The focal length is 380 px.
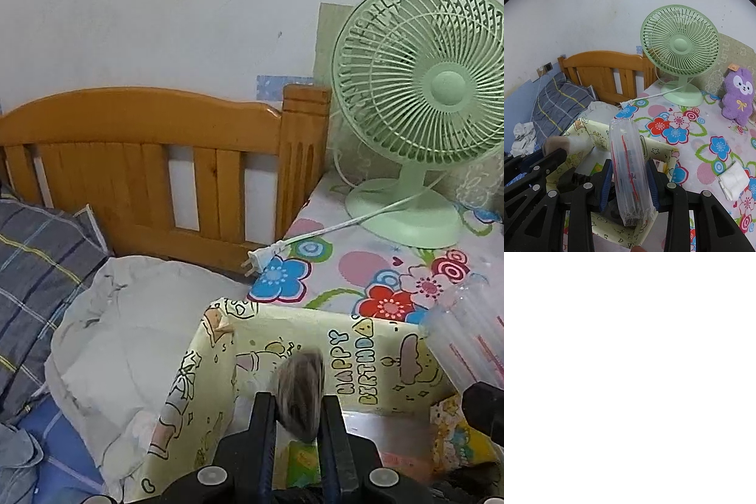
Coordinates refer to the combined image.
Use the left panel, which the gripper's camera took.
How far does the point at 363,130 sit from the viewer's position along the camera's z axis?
363 millimetres

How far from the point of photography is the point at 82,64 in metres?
0.665

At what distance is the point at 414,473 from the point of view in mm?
185

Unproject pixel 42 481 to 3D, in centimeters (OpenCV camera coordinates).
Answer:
(-34.9, 34.2, 44.3)

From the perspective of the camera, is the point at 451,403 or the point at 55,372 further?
the point at 55,372

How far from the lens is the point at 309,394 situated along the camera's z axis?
0.343 feet

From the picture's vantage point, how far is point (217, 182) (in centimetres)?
68.4

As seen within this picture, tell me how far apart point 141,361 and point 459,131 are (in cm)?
42.2

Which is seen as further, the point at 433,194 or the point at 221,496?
the point at 433,194

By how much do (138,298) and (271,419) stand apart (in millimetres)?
427

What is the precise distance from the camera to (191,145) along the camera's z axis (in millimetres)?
653

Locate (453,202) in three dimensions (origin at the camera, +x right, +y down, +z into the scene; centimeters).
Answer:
(32.4, -9.0, 54.6)

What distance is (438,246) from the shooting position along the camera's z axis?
1.428ft

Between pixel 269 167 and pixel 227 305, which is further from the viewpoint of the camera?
pixel 269 167

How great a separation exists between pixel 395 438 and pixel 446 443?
1.99 inches

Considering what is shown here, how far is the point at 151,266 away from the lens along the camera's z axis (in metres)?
0.557

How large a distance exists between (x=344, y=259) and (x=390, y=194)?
0.479 ft

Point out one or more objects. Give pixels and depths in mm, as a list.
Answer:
- wooden bed (141, 175): 736 mm
